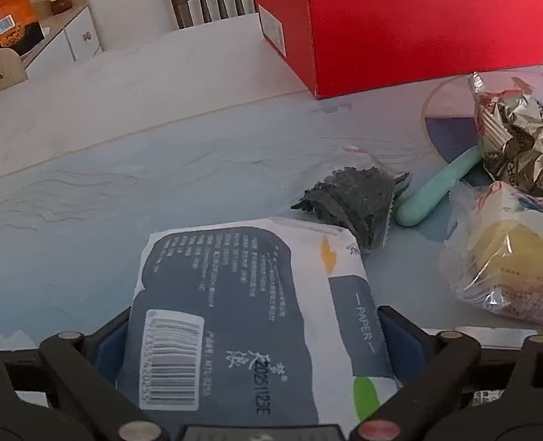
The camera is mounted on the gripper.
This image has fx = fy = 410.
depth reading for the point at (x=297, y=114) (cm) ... 33.1
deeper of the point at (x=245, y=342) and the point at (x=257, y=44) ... point at (x=257, y=44)
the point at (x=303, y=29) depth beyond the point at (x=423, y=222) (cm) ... 9.3
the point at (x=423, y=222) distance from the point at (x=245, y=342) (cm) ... 15.4
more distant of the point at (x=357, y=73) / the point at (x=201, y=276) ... point at (x=357, y=73)
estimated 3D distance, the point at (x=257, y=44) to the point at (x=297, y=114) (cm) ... 20.6
